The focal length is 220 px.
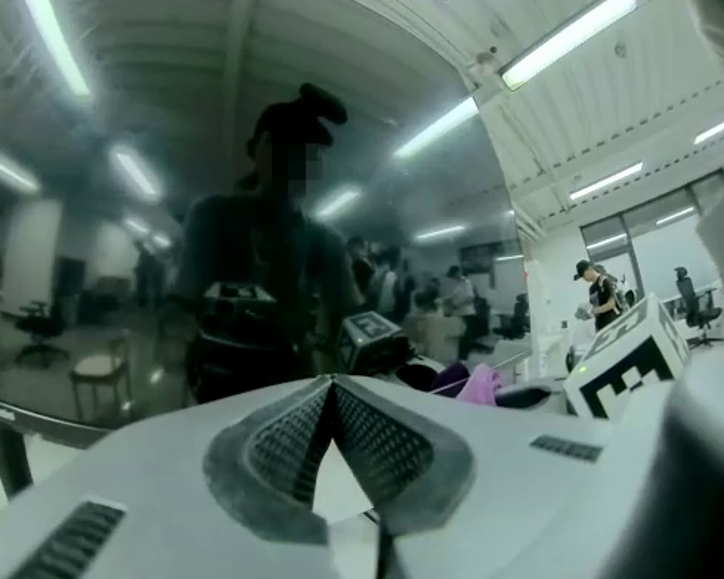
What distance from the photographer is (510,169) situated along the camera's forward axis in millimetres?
2373

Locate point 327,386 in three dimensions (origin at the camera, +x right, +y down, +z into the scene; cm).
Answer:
(-1.6, 4.8, 10.6)

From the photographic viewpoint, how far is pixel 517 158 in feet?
7.17

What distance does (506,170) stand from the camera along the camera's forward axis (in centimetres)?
240.8

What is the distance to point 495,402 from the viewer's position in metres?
0.21

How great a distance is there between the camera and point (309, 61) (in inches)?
6.39

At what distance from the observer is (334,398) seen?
10.7 cm

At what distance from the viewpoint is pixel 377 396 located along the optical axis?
9.5 cm

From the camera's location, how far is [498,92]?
3.965ft

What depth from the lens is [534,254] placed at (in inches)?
150.69

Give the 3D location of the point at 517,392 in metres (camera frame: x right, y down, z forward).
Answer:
(0.164, 0.108, 0.206)
